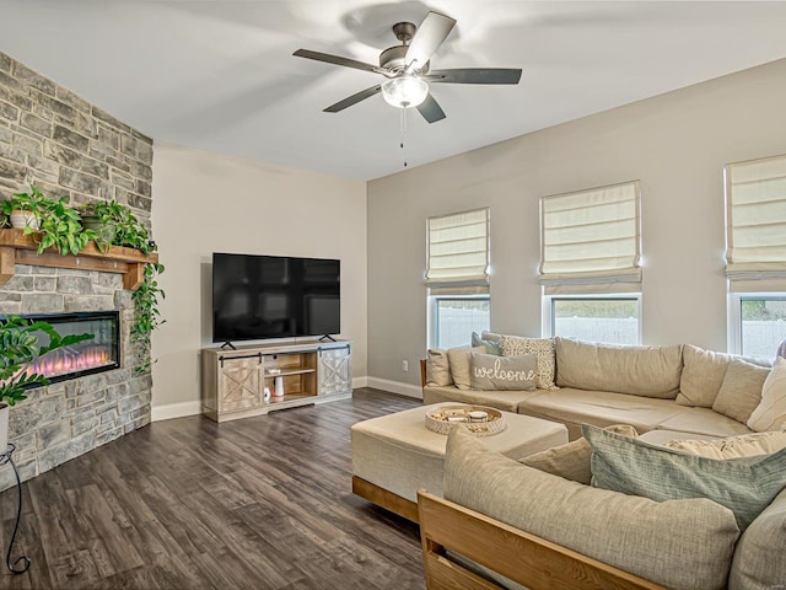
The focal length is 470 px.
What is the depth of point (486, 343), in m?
4.354
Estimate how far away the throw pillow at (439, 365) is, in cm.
421.5
